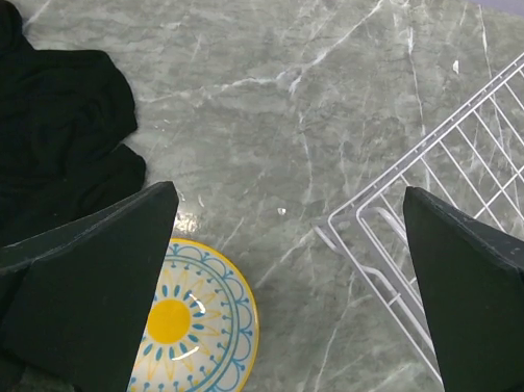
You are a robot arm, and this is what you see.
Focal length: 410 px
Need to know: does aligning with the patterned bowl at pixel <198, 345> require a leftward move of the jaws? yes
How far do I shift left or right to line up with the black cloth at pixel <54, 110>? left: 17.7 centimetres
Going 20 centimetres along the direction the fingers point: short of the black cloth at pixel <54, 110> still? no
